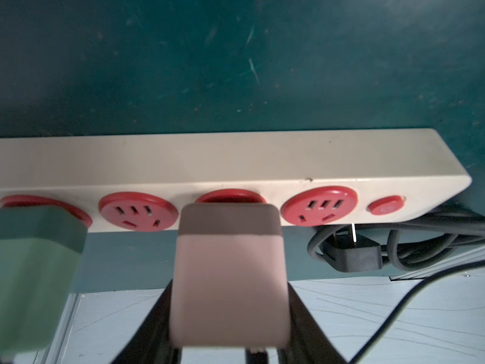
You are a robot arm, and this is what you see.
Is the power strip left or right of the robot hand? right
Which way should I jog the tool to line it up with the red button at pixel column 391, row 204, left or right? right
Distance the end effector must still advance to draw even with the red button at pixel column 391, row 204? 0.02m
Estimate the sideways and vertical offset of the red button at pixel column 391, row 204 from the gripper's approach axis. right by 0.08m, up by 0.03m
